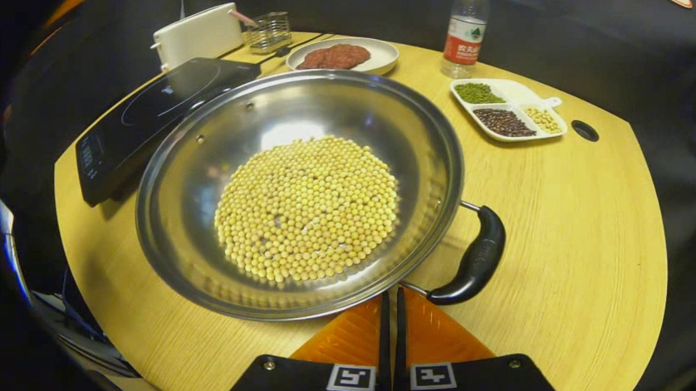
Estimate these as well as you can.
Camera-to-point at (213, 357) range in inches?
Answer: 6.1 inches.
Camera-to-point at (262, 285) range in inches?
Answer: 7.0 inches.
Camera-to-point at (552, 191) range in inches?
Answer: 8.8 inches.
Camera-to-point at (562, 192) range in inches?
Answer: 8.7 inches.
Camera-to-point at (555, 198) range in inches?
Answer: 8.6 inches.
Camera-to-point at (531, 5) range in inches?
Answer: 10.7 inches.
